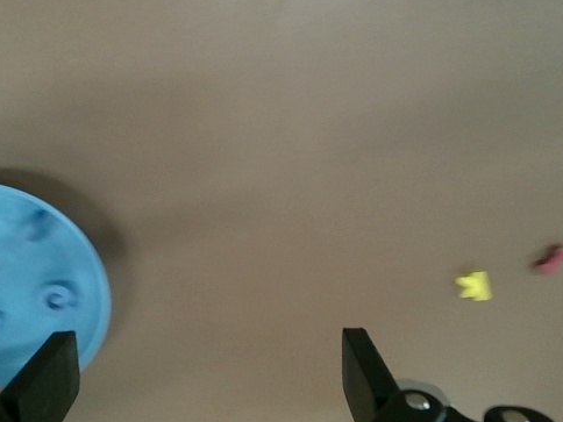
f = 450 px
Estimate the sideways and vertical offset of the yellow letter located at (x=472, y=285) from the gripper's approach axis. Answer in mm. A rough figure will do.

236 mm right / 77 mm down

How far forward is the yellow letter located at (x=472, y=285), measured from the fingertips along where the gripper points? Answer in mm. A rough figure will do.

255 mm

